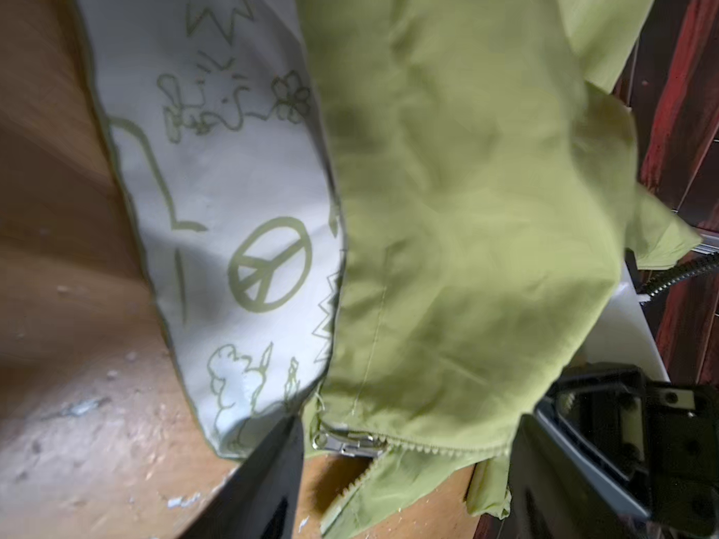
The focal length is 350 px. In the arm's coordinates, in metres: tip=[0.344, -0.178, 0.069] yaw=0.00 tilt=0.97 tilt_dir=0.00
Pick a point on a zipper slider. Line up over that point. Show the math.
Zipper slider: at (349, 443)
Spot straight below the gripper: (263, 346)
Error right in the picture ~ 0.021 m
Error up in the picture ~ -0.061 m
Picture right, in the arm's axes = (cos(yaw), sin(yaw)) = (cos(0.00), sin(0.00)) = (1.000, 0.000)
Picture up, in the arm's axes = (-sin(yaw), cos(yaw)) = (0.000, 1.000)
Move = error right * picture right + error up * picture up = 0.021 * (1.000, 0.000) + (-0.061) * (0.000, 1.000) = (0.021, -0.061) m
Goal = tip + move = (0.344, -0.178) + (0.021, -0.061) = (0.365, -0.239) m
Distance to move = sqrt(0.021**2 + (-0.061)**2) = 0.065 m
Lined up before moving (within 0.02 m)? 0.065 >= 0.02, so no
